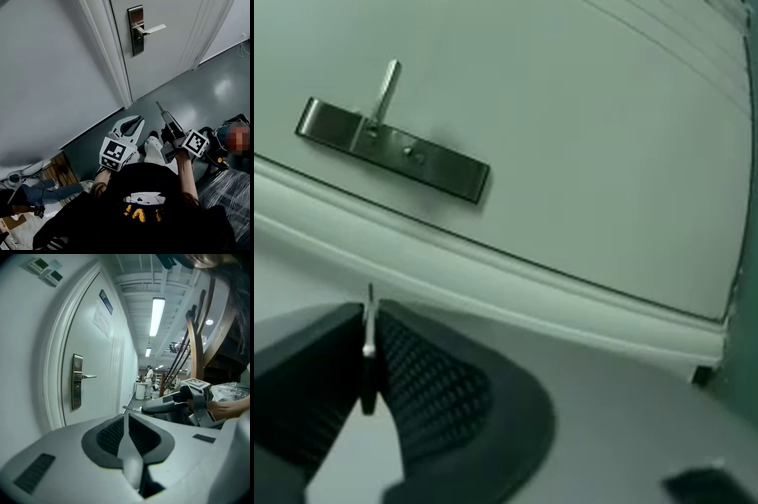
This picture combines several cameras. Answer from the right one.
[request] does the camera sit more than 100 cm from the spot at column 618, row 206
(Y/N)
[reply] N.
[request] Camera distance of the spot at column 255, row 45? Roughly is fine.
[reply] Around 31 cm.
[request] How far is the spot at column 646, row 233 from where the picture was taken? Roughly is fine.
[reply] Maybe 68 cm.
[request] How much farther away does the spot at column 445, row 260 sit than the spot at column 279, row 233? Roughly is fine.
[reply] My estimate is 13 cm.
[request] Which one is less deep in the scene, the spot at column 610, row 328 or the spot at column 460, row 171?
[reply] Looks like the spot at column 460, row 171.
[request] I want to know how far the spot at column 445, row 260 is from the spot at column 618, row 206. Roughly is fine.
[reply] The distance is about 36 cm.
